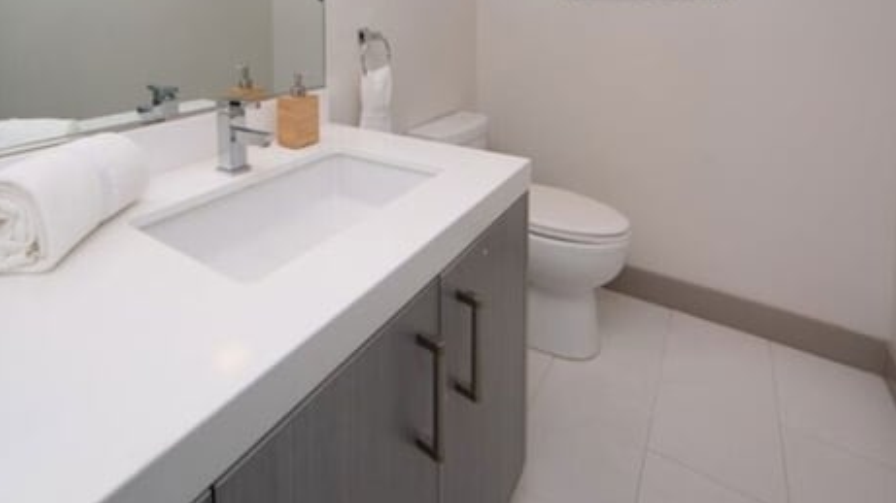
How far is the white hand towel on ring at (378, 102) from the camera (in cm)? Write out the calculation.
Edge pixels: (380, 66), (379, 131)
Physical size ≈ 18.9 cm
Size in pixels = sqrt((380 - 379)^2 + (131 - 66)^2) = 65 px
Focal length ≈ 600 px
Depth = focal length * physical size / size in pixels = 600 * 18.9 / 65 = 174.5 cm
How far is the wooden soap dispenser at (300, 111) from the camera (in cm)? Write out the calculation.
Edge pixels: (298, 73), (298, 149)
Physical size ≈ 17.4 cm
Size in pixels = 149 - 73 = 76 px
Depth = focal length * physical size / size in pixels = 600 * 17.4 / 76 = 137.4 cm
